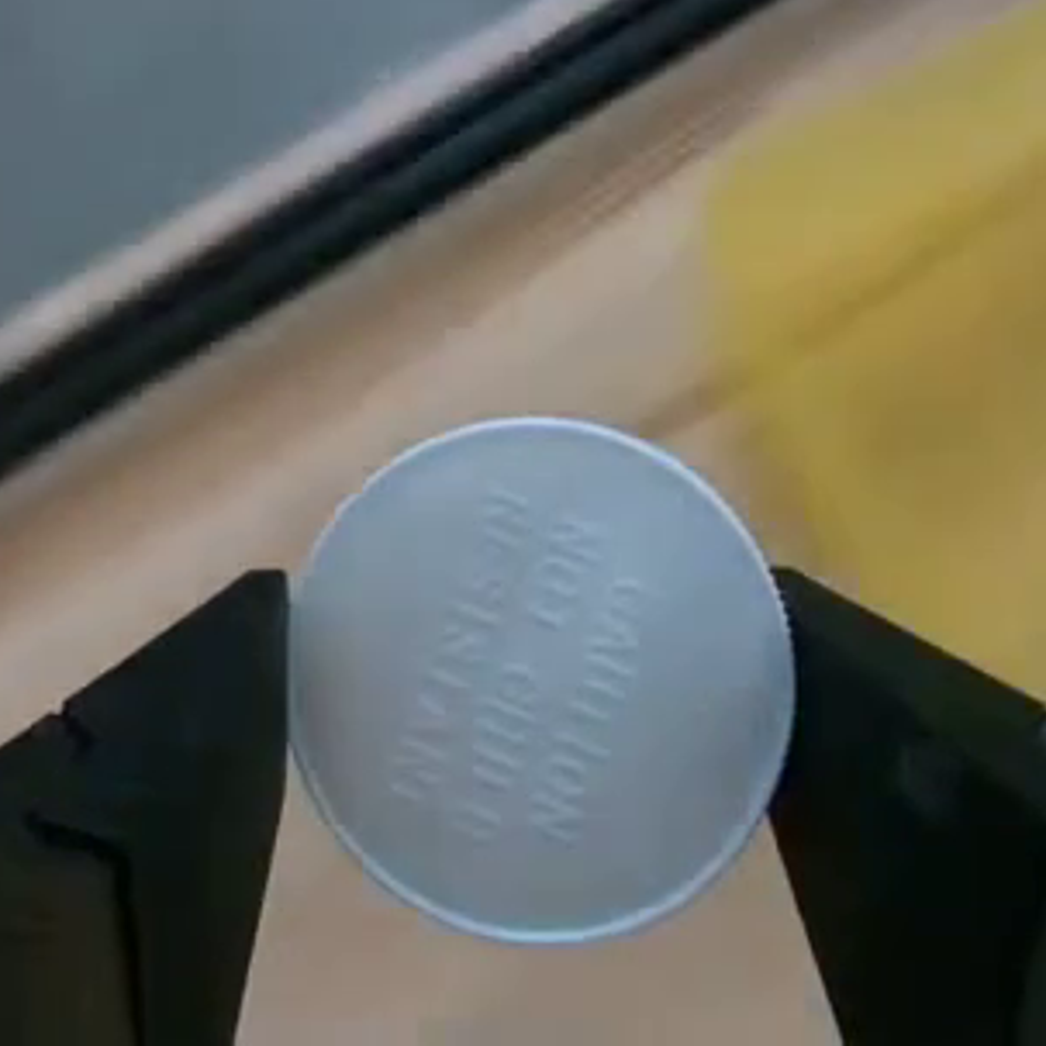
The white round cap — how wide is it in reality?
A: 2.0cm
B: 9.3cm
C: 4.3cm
C
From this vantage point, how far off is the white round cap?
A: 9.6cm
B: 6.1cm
A
